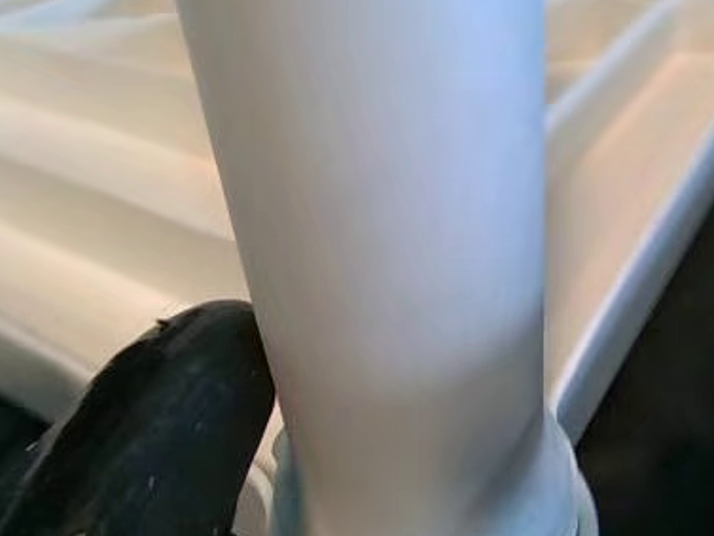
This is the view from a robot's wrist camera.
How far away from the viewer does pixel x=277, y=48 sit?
7 cm
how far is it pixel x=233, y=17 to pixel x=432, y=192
2 cm
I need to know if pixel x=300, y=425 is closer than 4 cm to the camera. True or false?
False
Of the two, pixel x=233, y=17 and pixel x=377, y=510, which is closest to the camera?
Pixel x=233, y=17
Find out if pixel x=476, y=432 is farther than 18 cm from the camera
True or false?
False
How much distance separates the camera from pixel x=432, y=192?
7 cm
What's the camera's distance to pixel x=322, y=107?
7 cm
